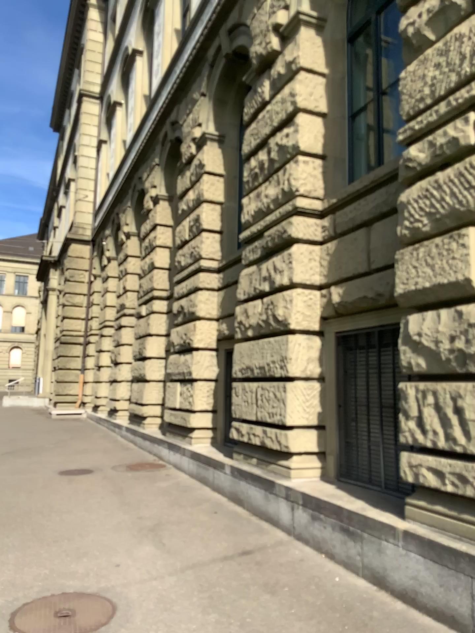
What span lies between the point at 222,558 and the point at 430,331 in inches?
96.0

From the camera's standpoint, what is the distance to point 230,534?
15.5 ft

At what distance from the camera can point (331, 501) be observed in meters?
4.32

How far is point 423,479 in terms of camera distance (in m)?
3.64

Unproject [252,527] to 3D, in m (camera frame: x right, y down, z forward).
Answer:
(0.15, 2.05, 4.91)

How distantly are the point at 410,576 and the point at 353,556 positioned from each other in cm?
63

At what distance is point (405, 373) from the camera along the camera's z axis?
3.90m

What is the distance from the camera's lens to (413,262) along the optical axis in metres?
3.83

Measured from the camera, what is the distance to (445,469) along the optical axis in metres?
3.48

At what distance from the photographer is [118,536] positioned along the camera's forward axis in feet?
15.2

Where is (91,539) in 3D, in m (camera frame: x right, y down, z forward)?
(-1.27, 2.01, 4.56)

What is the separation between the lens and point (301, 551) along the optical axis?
14.6 ft

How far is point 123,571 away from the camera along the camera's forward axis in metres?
3.97

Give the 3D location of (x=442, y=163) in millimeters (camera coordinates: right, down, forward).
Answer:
(1508, -1071, 3809)
